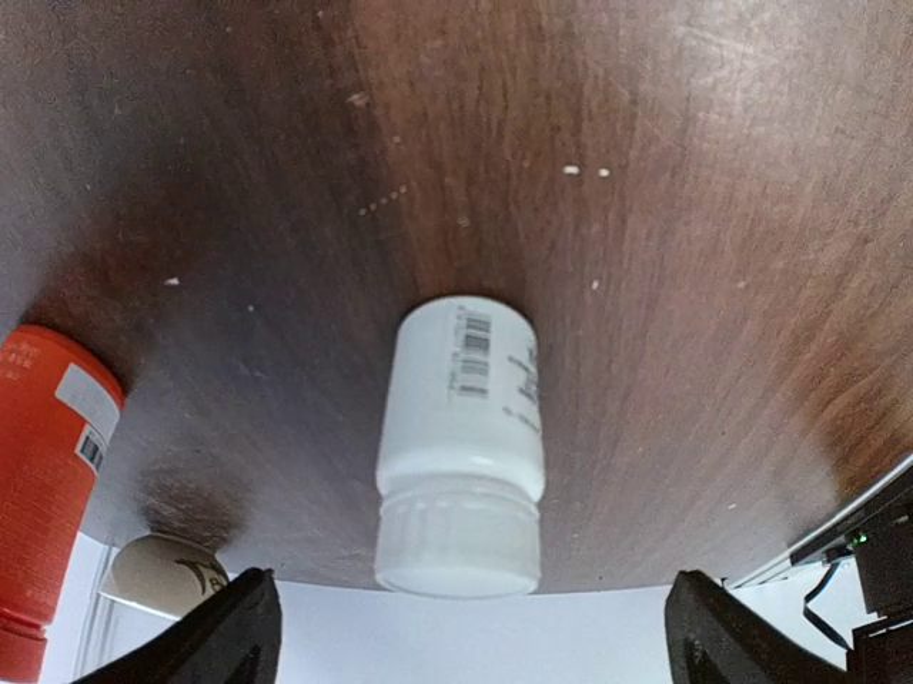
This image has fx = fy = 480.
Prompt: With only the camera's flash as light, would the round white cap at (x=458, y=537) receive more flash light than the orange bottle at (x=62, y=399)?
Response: yes

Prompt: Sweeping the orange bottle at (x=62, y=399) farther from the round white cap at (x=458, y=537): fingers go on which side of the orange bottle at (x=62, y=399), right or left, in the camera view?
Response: right

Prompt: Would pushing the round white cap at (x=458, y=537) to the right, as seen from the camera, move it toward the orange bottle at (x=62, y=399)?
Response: no

